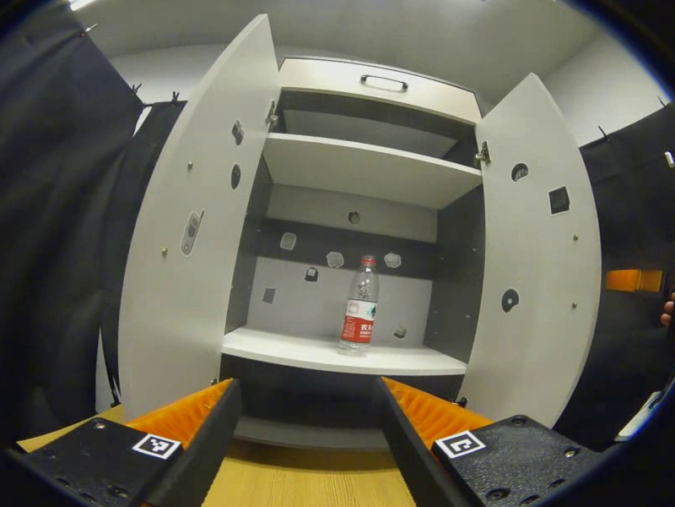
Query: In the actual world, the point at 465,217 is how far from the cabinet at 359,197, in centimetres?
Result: roughly 29.9 cm
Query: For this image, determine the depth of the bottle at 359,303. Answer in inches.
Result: roughly 20.1 in
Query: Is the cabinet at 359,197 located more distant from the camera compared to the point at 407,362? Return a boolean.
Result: true
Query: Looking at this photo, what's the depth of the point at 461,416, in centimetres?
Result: roughly 9.0 cm
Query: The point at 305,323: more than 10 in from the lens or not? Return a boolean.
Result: true
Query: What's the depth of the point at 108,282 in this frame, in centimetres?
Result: roughly 70.3 cm
